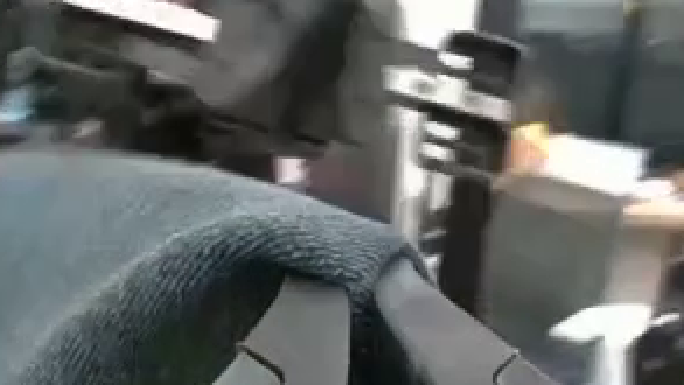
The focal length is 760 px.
distance camera pixel (106, 3) -> 27.3 centimeters.
Report the depth value at pixel (288, 243). -> 9.7 centimeters.
how far away is pixel (470, 85) from the camera in this shot -> 34.1 centimeters.
checking depth order, pixel (458, 85) or pixel (225, 94) nearer the camera? -> Pixel (225, 94).
I'd like the distance from the camera to pixel (190, 381). -> 9.8 centimeters.
Please estimate how far pixel (407, 365) lies from pixel (225, 94). -> 20.0 centimeters.
does pixel (407, 365) sit further than 5 centimeters away from the lens
Return a boolean. -> True
